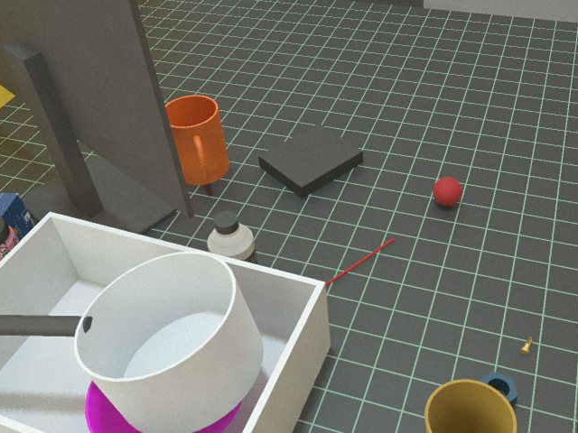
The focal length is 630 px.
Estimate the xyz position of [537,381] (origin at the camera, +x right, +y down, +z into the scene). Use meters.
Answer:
(0.287, 0.190, 0.714)

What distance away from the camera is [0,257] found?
2.637ft

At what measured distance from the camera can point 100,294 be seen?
0.684m

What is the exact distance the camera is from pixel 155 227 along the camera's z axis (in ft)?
3.170

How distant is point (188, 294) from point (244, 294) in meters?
0.069

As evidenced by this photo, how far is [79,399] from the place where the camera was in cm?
75.6

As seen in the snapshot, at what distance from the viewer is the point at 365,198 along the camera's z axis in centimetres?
97.0

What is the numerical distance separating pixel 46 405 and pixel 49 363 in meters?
0.061

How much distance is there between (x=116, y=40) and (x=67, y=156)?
312 millimetres

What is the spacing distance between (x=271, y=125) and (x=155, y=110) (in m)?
0.490

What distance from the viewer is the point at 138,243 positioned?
0.781m

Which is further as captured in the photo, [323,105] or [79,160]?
[323,105]

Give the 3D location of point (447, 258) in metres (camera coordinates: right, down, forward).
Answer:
(0.220, 0.058, 0.864)

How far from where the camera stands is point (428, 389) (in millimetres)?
721

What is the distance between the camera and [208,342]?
582 mm

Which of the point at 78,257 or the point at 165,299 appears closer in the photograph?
the point at 165,299

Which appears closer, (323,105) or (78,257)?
(78,257)

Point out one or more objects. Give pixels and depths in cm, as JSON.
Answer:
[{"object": "mug", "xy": [200, 139], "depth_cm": 95.9}, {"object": "box", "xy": [311, 160], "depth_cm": 101.3}, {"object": "pot", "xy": [154, 338], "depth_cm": 74.1}, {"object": "monitor", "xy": [87, 100], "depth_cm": 78.9}]
